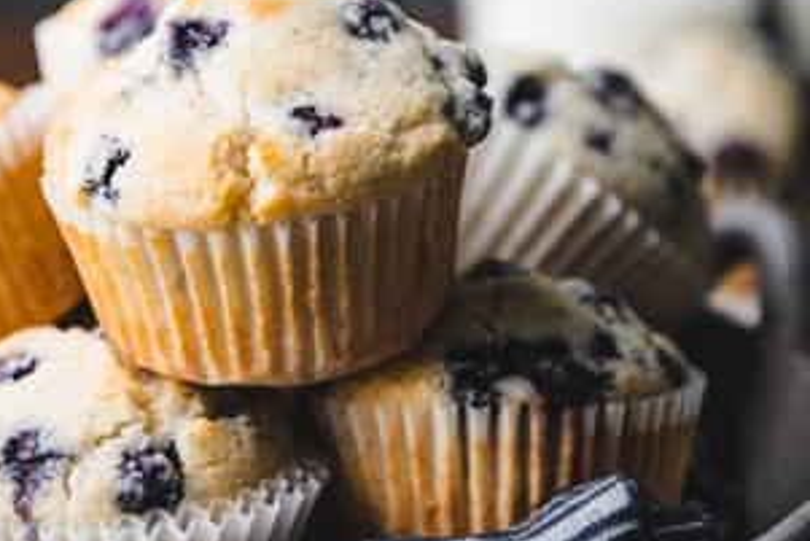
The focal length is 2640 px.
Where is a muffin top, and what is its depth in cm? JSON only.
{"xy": [262, 109], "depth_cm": 39.6}
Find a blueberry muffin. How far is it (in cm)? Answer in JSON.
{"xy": [100, 501], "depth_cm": 39.3}
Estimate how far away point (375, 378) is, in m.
0.405
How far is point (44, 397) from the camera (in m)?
0.403
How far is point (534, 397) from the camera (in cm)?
40.0
